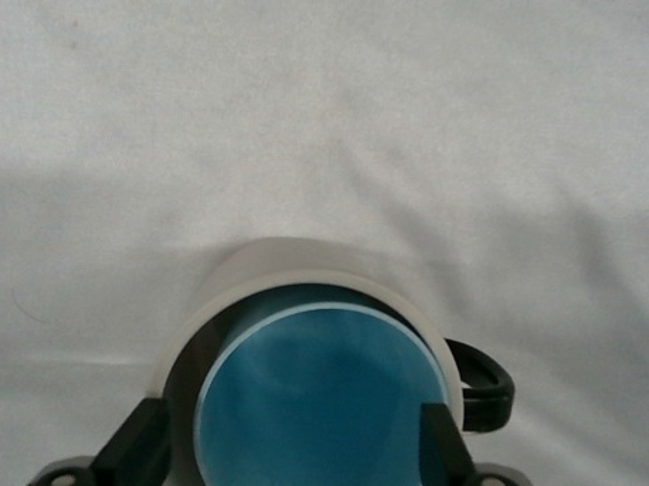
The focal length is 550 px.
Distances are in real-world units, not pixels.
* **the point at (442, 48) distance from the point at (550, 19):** 5.0 centimetres.
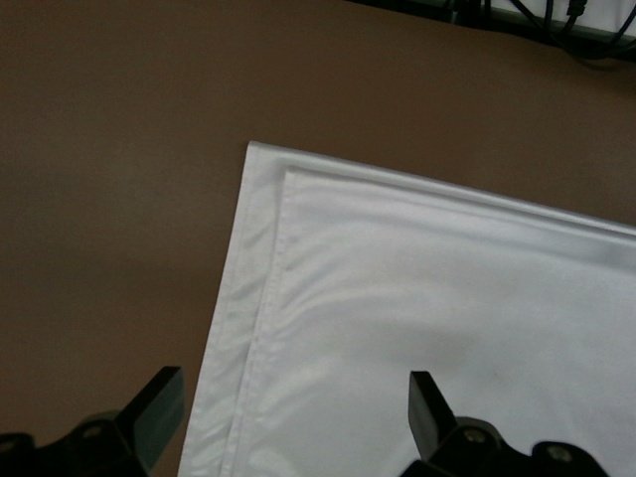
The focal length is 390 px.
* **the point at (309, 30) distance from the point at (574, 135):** 28.0 centimetres.
